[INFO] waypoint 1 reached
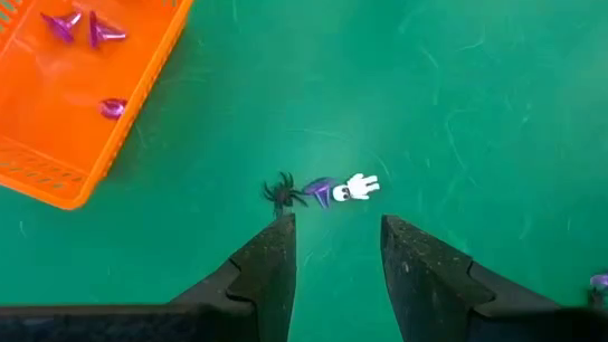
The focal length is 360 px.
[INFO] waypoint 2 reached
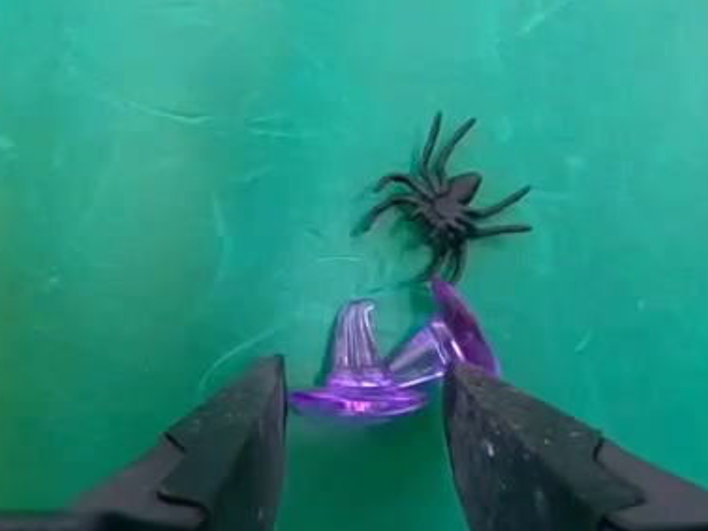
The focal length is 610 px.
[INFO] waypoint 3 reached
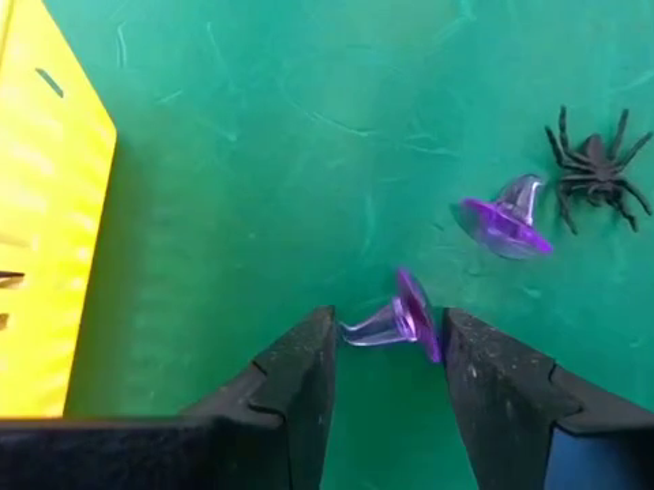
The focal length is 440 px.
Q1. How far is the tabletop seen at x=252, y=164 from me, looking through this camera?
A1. ~11.7 cm

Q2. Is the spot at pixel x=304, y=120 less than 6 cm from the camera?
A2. No

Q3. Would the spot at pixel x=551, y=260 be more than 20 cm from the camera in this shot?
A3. No

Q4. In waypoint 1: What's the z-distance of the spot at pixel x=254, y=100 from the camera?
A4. ~26.3 cm

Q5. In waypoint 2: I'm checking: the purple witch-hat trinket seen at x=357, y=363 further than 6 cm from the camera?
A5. Yes

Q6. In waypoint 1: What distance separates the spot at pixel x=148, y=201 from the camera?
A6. ~24.3 cm

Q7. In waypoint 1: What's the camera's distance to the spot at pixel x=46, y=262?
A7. ~22.7 cm

